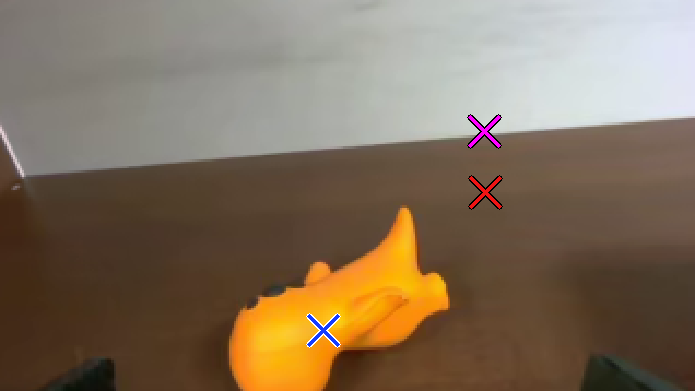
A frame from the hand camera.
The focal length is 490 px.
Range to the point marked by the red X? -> roughly 0.485 metres
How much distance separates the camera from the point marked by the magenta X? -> roughly 0.609 metres
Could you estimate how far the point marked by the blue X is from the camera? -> roughly 0.273 metres
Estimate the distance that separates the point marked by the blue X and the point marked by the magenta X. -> roughly 0.416 metres
